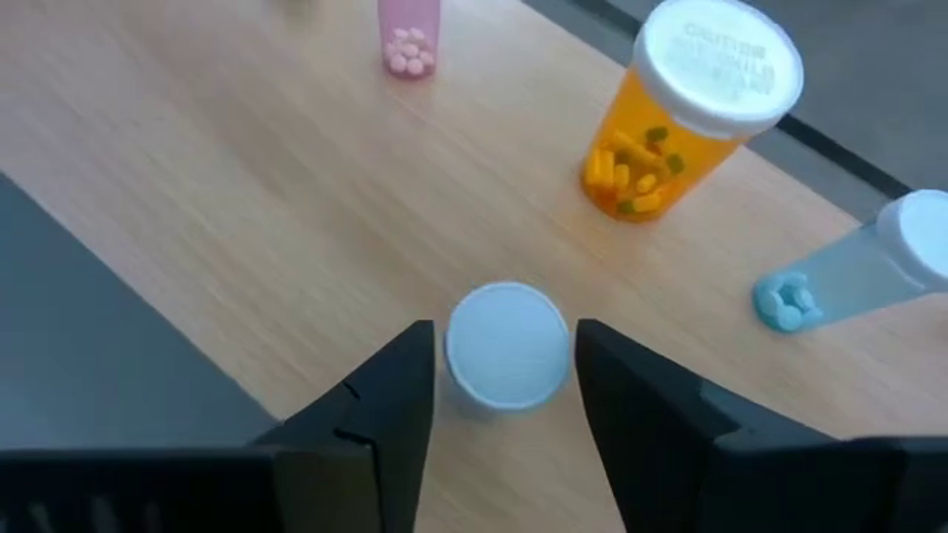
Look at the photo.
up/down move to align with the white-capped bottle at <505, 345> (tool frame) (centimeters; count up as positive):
0.7
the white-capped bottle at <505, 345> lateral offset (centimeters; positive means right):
-0.4
